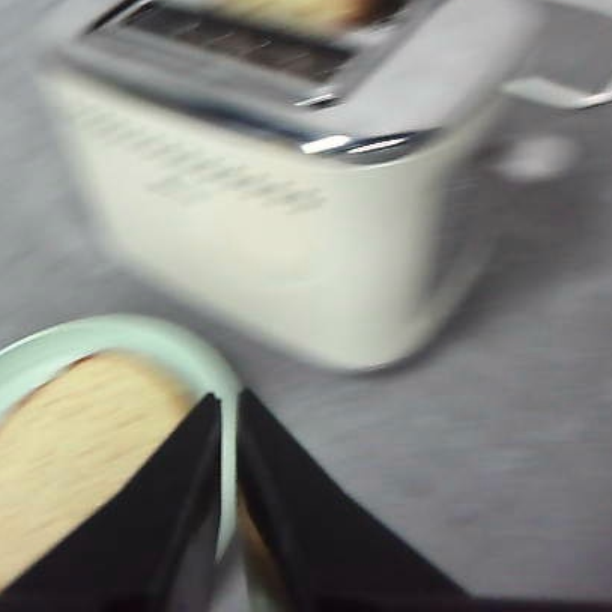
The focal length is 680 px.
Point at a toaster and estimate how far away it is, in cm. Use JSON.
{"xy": [289, 176], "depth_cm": 29.9}
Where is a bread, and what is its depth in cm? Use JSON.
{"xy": [81, 435], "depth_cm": 38.2}
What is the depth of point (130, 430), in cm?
38.0
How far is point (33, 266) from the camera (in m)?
0.52
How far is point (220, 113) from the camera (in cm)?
30.6
